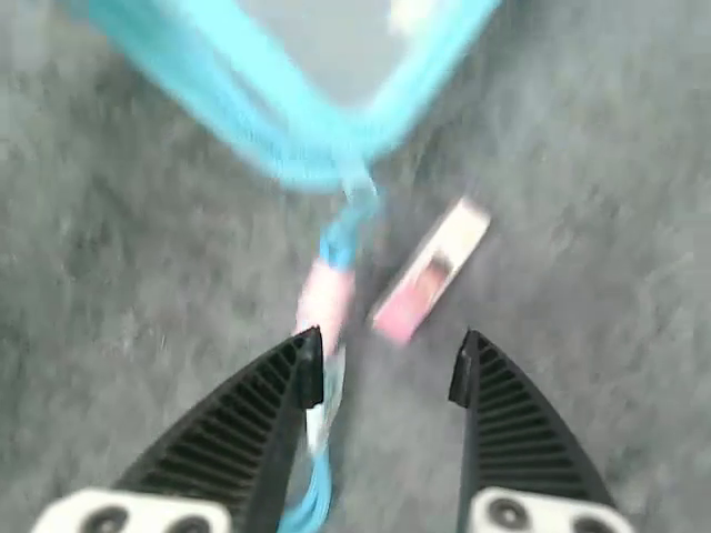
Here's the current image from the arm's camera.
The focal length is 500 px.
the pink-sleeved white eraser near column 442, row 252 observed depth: 0.198m
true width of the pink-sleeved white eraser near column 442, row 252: 0.018m
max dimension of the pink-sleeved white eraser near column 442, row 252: 0.062m
